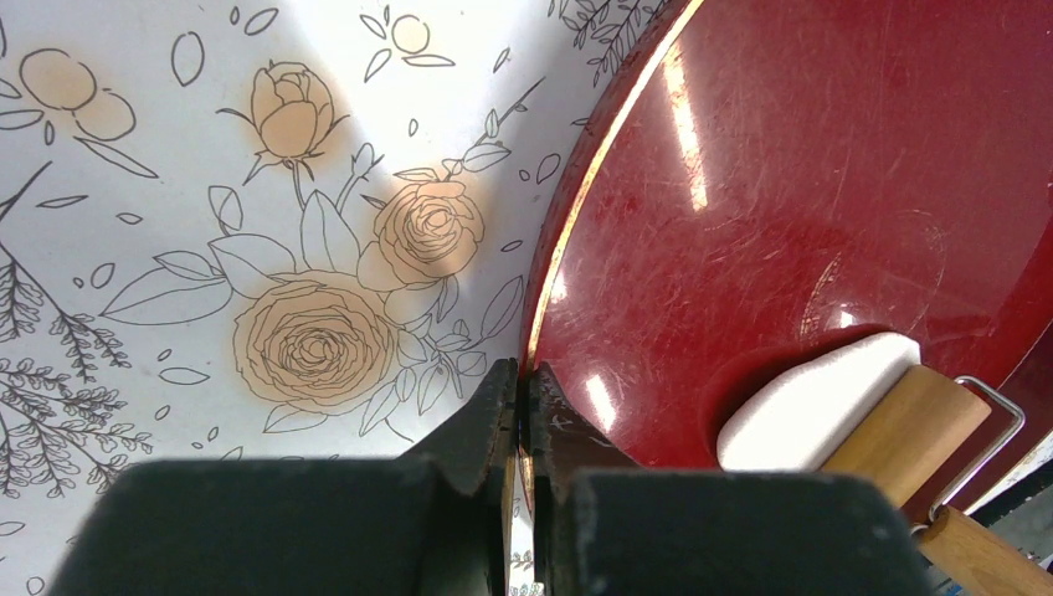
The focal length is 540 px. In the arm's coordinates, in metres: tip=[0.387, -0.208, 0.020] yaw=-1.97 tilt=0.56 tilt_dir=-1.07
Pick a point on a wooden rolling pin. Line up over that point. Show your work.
Wooden rolling pin: at (930, 412)
Spot straight below the gripper: (509, 353)
Gap right in the image ≈ 0.164 m
Gap up in the image ≈ -0.046 m
Image right, in the arm's axes = (cos(yaw), sin(yaw)) = (cos(-1.97), sin(-1.97)) = (-0.389, -0.921)
Image up, in the arm's axes = (-sin(yaw), cos(yaw)) = (0.921, -0.389)
Move = gap right * image right + gap up * image up = 0.164 * (-0.389, -0.921) + (-0.046) * (0.921, -0.389) = (-0.106, -0.133) m
Target = tip + move = (0.387, -0.208) + (-0.106, -0.133) = (0.281, -0.341) m
Distance to move = sqrt((-0.106)^2 + (-0.133)^2) = 0.170 m
Lined up before moving (within 0.02 m)? 0.170 >= 0.02, so no
